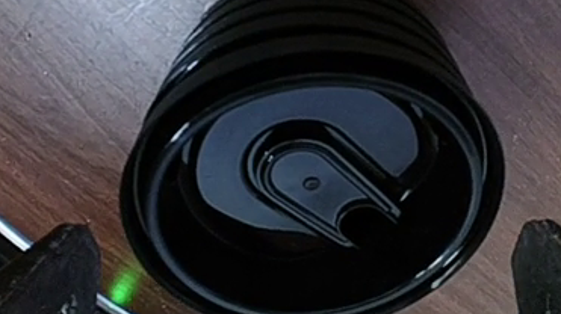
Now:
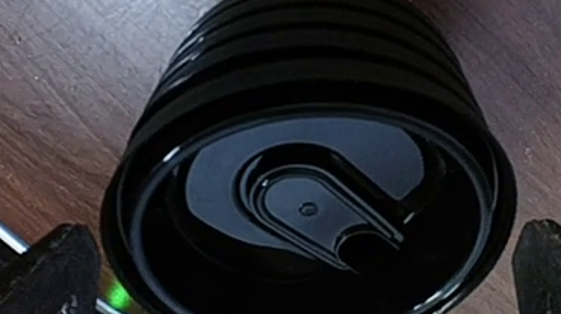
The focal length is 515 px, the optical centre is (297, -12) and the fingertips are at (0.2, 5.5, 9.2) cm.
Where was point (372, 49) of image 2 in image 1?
[370, 28]
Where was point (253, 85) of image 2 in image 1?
[265, 58]
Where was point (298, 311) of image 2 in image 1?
[303, 285]
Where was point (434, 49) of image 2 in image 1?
[425, 32]
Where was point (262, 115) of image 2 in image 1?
[269, 86]
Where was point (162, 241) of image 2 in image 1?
[176, 214]
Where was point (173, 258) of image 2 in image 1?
[186, 232]
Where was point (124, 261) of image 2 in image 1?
[139, 235]
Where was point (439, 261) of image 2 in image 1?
[434, 234]
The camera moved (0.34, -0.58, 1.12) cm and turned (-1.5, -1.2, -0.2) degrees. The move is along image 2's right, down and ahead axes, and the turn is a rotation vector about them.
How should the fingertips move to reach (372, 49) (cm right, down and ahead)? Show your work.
Same point in image 1: (370, 28)
Lens distortion: small
Corrected for the turn = (370, 28) rotated by (1.5, 1.2, 0.2) degrees = (381, 15)
Parallax in y = 15 - 49 = -34 px
Pixels from centre = 15 - (-12) = 27 px
Depth = (focal length · move down - pixels from centre · move ahead) / parallax = (515 · (-0.58) - 27 · 1.12) / (-34) = (-298.7 - 30.24) / (-34) = -328.94 / (-34) = 9.7 cm
Right of the camera = (x - centre x) · depth / focal length = (372 - 297) · 9.7 / 515 = 1.4 cm
Down from the camera = (y - centre y) · depth / focal length = (49 - (-12)) · 9.7 / 515 = 1.1 cm
From the fingertips = (right, down, depth) - fingertips = (1.4, 1.1, 9.7) - (0.2, 5.5, 9.2) = (1.2, -4.4, 0.5) cm
If I closed now, would that point be between the fingertips? no
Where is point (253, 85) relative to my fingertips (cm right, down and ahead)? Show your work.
Same point in image 1: (265, 58)
Lens distortion: small
Corrected for the turn = (265, 58) rotated by (1.5, 1.2, 0.2) degrees = (276, 44)
Parallax in y = 44 - 85 = -41 px
Pixels from centre = 44 - (-12) = 56 px
Depth = (focal length · move down - pixels from centre · move ahead) / parallax = (515 · (-0.58) - 56 · 1.12) / (-41) = (-298.7 - 62.72) / (-41) = -361.42 / (-41) = 8.8 cm
Right of the camera = (x - centre x) · depth / focal length = (253 - 297) · 8.8 / 515 = -0.8 cm
Down from the camera = (y - centre y) · depth / focal length = (85 - (-12)) · 8.8 / 515 = 1.7 cm
From the fingertips = (right, down, depth) - fingertips = (-0.8, 1.7, 8.8) - (0.2, 5.5, 9.2) = (-1.0, -3.8, -0.4) cm
If I closed now, would that point be between the fingertips? no
